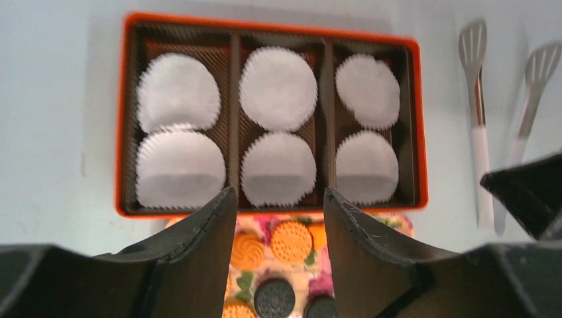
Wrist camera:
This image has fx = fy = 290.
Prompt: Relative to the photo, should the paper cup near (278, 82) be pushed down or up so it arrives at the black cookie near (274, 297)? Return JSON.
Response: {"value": "down"}

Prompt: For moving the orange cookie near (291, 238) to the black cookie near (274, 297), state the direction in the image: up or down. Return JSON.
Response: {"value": "down"}

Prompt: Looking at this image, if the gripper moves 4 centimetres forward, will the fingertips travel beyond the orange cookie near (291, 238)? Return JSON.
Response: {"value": false}

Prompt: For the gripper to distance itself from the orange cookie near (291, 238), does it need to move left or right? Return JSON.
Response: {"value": "left"}

